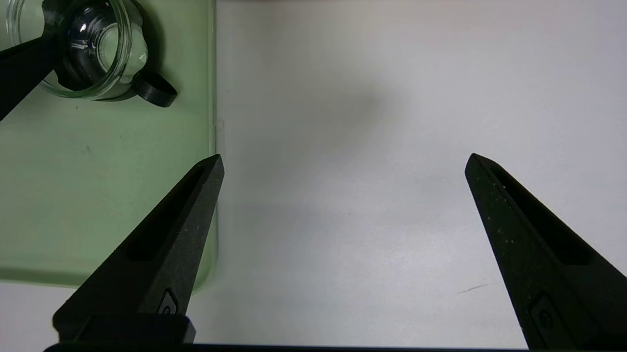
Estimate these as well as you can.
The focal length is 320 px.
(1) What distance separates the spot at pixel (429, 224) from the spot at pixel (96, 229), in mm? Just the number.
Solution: 266
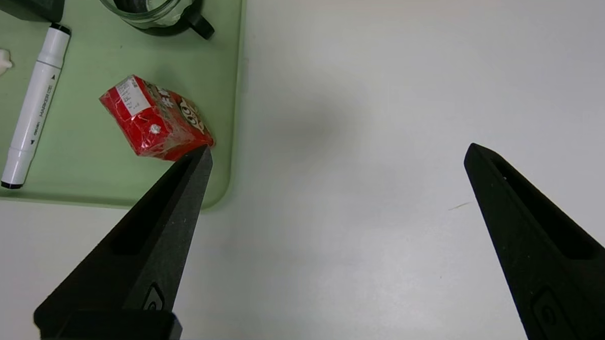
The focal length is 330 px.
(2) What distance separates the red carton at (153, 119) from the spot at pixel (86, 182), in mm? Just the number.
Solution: 146
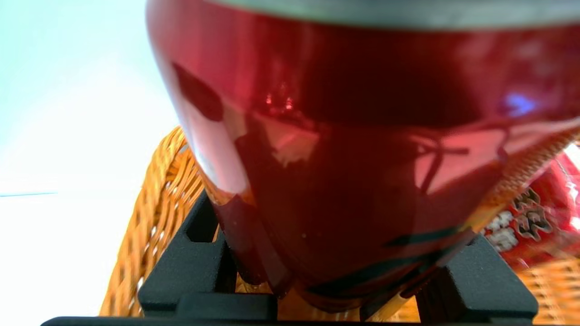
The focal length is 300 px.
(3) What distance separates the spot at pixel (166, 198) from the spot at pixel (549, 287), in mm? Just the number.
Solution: 244
